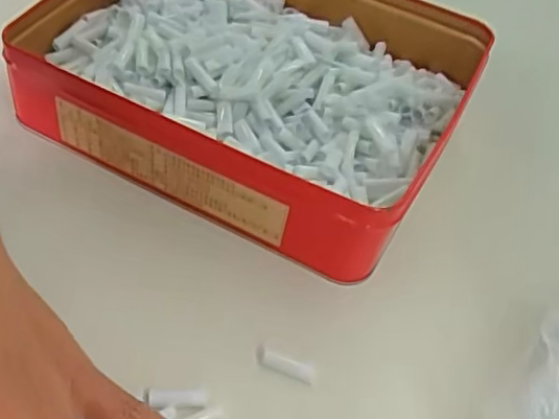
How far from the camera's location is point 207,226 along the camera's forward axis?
346 mm

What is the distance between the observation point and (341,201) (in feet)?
0.96

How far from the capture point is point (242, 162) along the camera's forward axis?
0.30 m

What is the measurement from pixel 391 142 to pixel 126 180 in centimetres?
15.2

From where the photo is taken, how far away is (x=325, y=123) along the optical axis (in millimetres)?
367

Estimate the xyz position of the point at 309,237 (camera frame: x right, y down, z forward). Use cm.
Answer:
(1.4, 1.5, 31.4)

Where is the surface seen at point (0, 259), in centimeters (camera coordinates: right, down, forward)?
(-10.7, 1.9, 22.1)

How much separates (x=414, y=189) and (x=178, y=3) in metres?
0.21

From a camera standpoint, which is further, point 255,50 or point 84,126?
point 255,50

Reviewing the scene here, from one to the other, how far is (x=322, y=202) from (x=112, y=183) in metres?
0.14

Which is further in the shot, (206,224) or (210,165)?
(206,224)

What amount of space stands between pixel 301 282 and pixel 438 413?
96mm

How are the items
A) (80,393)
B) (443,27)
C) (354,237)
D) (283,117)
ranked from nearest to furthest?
(80,393)
(354,237)
(283,117)
(443,27)

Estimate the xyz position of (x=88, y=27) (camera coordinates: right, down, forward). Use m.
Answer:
(-0.123, -0.116, 0.389)

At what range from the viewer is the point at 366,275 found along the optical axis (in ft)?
1.07

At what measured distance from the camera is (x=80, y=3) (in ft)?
1.28

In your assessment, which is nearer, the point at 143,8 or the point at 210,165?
the point at 210,165

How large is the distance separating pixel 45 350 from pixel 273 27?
26.9 cm

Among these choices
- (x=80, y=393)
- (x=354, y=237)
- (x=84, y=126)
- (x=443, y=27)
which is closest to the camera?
(x=80, y=393)

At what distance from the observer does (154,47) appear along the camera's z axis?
383 mm

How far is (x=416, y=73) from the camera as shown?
0.42 m

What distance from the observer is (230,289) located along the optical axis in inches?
14.07
